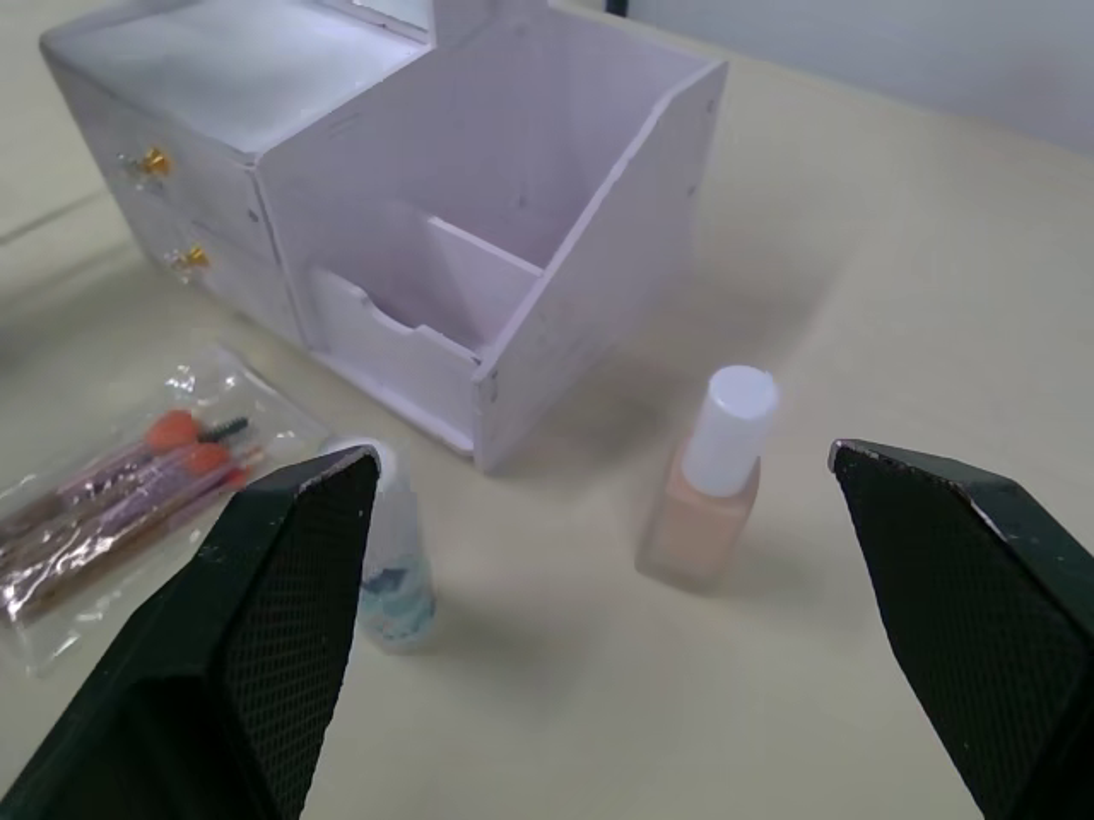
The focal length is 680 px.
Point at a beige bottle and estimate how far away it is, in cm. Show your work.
Location: (711, 487)
Edges: (672, 461), (755, 491)
Span in the image = √((755 − 672)² + (491 − 461)²) = 88 px
True span ≈ 3.2 cm
Depth = focal length × true span / span in the image = 680 × 3.2 / 88 = 24.7 cm
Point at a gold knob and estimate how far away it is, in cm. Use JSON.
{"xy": [158, 163], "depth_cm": 31.6}
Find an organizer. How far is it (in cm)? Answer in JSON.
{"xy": [359, 127], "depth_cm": 30.2}
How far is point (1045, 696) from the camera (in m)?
0.061
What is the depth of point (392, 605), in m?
0.232
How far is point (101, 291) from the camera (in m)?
0.391
